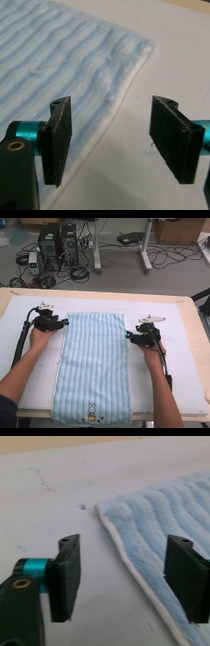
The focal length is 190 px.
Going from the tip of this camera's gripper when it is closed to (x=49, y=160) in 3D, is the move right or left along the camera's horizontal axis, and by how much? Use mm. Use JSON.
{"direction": "left", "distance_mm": 22}

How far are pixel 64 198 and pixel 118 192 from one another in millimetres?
34

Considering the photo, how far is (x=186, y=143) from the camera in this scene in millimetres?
72

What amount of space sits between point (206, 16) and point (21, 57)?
0.219 meters

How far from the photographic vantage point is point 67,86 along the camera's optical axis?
166mm

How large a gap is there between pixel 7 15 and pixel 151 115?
0.221 m

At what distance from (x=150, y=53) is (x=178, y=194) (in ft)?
0.428

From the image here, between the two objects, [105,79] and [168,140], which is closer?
[168,140]

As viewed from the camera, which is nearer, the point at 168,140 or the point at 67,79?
the point at 168,140

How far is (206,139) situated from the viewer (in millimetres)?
76

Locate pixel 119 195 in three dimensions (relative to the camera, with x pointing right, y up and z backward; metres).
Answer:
(0.009, -0.057, -0.119)

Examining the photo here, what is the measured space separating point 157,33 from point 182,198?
0.542 ft

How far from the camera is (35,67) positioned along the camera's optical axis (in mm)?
176

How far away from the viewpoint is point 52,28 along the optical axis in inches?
8.28

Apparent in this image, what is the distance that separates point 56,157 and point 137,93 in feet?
0.360

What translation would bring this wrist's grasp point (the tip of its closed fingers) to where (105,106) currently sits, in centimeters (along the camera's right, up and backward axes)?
(-0.1, 0.7, -4.4)

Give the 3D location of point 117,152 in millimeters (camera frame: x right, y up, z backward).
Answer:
(9, -34, -135)

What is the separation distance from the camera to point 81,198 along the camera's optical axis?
0.383 feet

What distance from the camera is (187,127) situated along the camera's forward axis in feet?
0.238

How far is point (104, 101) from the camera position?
0.522 feet

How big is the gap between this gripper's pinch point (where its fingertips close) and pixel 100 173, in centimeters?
4.0

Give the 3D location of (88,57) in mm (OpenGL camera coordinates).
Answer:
(-17, 47, -187)

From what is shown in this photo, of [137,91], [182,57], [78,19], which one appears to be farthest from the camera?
[78,19]

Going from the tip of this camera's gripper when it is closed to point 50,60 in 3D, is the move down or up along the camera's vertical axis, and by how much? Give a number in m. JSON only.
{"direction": "up", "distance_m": 0.052}

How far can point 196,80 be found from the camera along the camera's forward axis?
178 mm

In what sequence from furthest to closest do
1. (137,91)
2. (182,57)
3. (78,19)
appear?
1. (78,19)
2. (182,57)
3. (137,91)

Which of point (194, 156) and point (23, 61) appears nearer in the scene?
point (194, 156)
